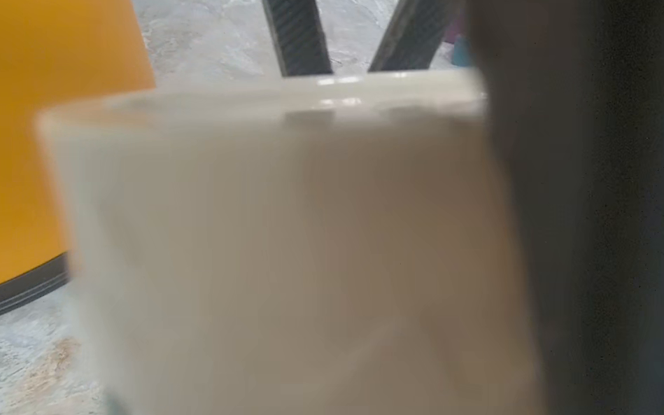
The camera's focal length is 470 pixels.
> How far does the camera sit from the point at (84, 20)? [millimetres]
235 mm
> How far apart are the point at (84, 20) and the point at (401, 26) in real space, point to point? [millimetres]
185 mm
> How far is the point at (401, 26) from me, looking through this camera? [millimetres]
102 mm
